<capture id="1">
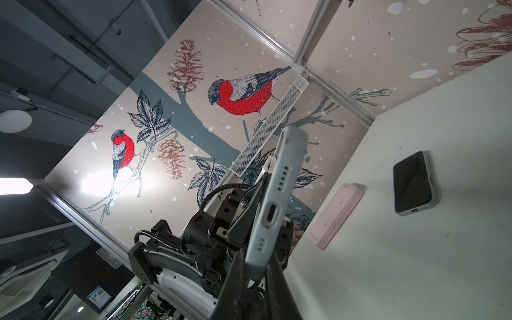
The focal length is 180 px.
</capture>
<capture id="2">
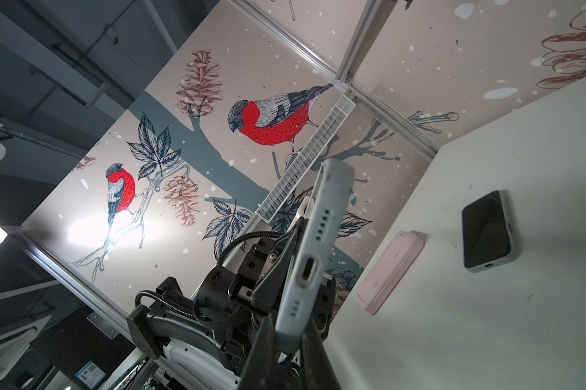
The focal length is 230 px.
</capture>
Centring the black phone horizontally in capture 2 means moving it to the left.
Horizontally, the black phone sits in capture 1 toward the right.
